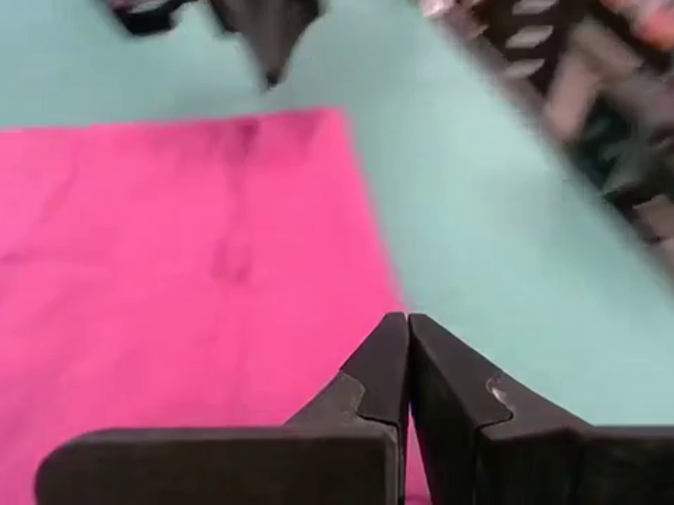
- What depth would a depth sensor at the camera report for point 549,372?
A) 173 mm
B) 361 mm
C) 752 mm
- A
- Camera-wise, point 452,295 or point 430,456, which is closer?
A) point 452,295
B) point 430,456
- B
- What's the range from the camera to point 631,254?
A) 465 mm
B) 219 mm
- B
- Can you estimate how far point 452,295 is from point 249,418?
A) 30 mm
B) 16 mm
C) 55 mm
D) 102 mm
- D
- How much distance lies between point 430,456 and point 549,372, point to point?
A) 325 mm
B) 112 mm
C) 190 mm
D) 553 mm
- B
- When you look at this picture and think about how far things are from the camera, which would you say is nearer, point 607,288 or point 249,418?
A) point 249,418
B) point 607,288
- A
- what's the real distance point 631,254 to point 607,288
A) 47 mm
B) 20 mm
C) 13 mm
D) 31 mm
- D
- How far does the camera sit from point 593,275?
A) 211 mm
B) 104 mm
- A
